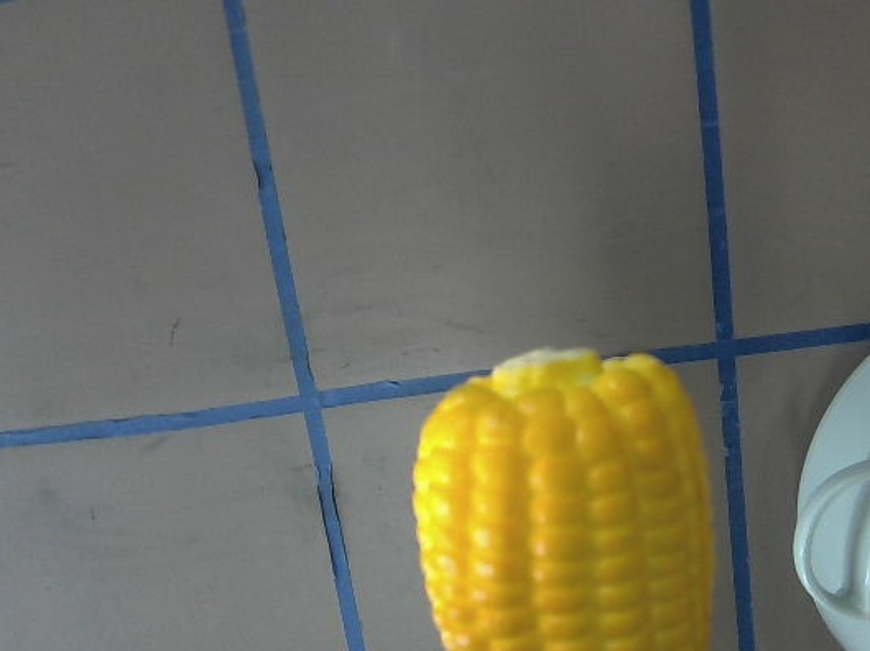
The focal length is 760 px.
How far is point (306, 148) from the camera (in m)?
0.409
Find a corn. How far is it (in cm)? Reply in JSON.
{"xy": [566, 546], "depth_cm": 10.9}
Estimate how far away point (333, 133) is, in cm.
40.7
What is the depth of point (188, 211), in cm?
41.8
